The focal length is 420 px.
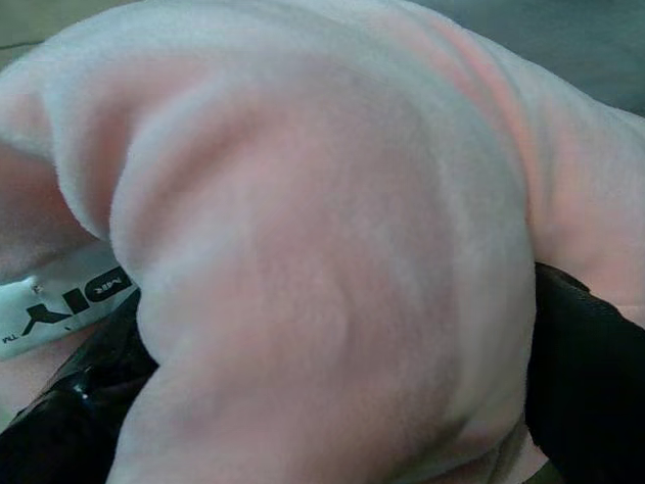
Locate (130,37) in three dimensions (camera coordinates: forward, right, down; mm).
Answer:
(59, -28, -30)

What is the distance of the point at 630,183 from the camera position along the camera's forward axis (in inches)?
3.79

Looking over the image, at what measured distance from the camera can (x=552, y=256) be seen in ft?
0.314

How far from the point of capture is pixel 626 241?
9.5cm

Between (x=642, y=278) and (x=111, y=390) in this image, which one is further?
(x=642, y=278)

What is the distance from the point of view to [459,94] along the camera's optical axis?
7.9 cm

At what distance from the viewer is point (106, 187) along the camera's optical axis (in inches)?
2.43

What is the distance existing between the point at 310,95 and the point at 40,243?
0.061 meters

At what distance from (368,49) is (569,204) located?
0.061m

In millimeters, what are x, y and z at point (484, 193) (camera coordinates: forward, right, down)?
(63, 24, -7)

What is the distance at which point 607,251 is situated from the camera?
0.313ft

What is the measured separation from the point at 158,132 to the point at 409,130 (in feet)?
0.116

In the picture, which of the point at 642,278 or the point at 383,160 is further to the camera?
the point at 642,278

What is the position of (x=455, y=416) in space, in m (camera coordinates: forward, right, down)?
(0.061, 0.019, 0.026)

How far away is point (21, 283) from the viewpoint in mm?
86

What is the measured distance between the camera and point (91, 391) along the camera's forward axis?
0.063 meters

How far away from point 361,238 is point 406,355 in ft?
0.056

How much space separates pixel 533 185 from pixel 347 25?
0.171 feet

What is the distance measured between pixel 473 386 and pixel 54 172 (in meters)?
0.074

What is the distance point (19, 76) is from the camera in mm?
62

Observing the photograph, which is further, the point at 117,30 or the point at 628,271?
the point at 628,271
